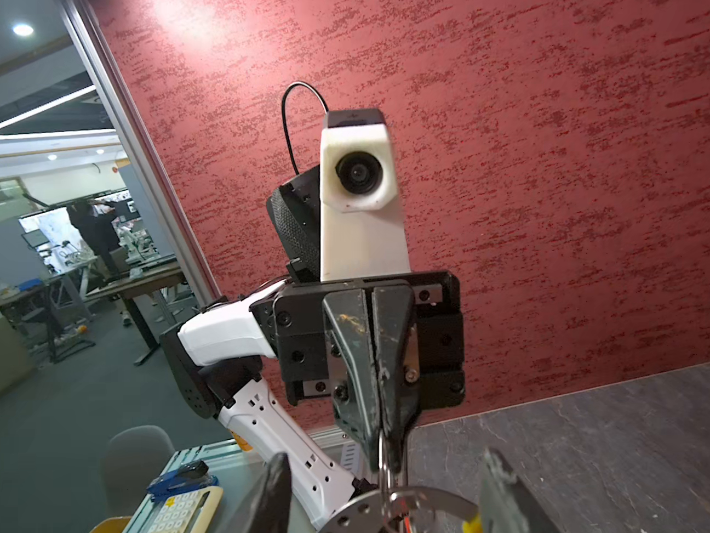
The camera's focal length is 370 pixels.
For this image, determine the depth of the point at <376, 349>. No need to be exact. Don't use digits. Sixteen centimetres
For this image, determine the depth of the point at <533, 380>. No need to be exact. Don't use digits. Seventy-five centimetres
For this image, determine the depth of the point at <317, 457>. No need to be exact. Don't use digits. Forty-nine centimetres
